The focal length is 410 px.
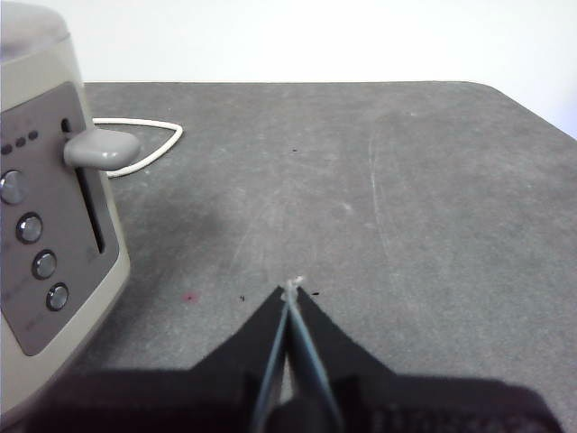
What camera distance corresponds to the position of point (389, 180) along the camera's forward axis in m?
0.43

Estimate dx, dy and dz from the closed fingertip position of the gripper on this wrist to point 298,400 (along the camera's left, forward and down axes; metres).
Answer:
(-0.001, -0.041, 0.016)

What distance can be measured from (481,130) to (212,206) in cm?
38.5

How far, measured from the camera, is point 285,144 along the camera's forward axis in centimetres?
50.2

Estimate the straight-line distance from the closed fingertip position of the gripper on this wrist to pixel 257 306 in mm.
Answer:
156

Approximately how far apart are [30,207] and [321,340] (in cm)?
15.1

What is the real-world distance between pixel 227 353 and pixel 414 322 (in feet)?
0.70

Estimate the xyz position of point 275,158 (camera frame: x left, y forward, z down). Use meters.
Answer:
(0.024, 0.470, -0.066)

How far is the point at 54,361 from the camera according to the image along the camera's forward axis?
0.662 feet

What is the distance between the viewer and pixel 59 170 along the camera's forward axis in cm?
19.3

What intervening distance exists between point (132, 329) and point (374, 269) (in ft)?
0.58

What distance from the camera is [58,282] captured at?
0.20 meters

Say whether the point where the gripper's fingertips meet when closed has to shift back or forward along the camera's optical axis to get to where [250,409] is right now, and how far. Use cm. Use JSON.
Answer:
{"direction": "back", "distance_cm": 6.8}

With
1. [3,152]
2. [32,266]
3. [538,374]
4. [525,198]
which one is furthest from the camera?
[525,198]

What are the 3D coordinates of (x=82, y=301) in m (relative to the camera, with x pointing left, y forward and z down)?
(0.114, 0.218, 0.046)

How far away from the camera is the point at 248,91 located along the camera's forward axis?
0.67 meters

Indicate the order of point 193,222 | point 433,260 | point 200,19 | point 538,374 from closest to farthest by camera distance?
point 538,374, point 433,260, point 193,222, point 200,19

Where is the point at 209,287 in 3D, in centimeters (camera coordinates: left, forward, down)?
(6.3, 29.6, 5.3)

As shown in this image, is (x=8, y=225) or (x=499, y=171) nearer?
(x=8, y=225)

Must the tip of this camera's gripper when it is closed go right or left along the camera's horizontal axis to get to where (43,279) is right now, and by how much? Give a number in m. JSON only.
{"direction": "left", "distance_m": 0.117}

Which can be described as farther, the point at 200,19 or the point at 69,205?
the point at 200,19

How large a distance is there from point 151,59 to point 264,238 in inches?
19.04

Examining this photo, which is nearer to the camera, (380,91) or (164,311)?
(164,311)

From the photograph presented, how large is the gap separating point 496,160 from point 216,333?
384 millimetres

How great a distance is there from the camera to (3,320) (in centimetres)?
17.1

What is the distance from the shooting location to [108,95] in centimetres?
63.3

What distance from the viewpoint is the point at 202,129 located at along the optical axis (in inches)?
20.99
